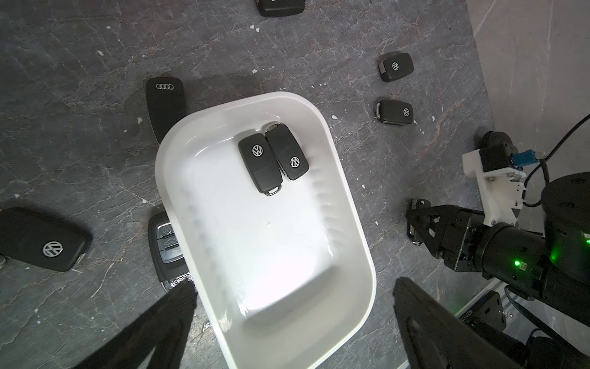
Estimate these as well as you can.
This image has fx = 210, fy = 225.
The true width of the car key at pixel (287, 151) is 32mm.
